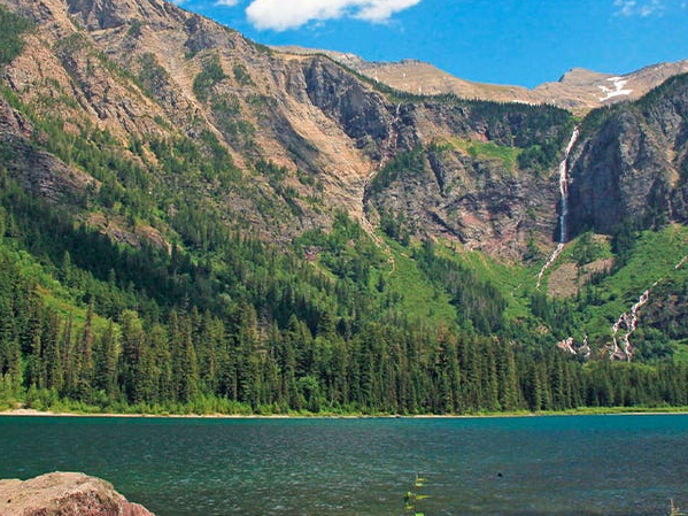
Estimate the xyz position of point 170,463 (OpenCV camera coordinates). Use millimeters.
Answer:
(-16261, 19120, 69154)

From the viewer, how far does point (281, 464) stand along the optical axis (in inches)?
2815

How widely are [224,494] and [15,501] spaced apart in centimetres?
2848

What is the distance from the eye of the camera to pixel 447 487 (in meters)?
57.7

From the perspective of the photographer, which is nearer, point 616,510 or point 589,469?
point 616,510

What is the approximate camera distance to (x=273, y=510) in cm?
4433

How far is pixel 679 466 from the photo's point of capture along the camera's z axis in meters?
78.9

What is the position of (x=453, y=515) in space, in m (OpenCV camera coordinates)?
(5.99, 14.71, 44.86)

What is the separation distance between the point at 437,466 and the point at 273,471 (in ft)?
56.0

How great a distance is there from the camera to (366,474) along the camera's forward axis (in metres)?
65.2

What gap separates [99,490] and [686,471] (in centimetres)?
6269

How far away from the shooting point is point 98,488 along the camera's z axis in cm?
2488

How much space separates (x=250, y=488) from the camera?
53849 mm

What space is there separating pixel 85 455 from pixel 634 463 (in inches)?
2177

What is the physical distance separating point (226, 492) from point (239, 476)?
9835mm

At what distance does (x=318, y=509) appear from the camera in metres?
45.2

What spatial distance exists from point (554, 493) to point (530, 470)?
16470 millimetres

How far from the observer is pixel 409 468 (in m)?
71.6

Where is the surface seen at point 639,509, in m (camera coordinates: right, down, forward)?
(17.21, 14.95, 48.18)
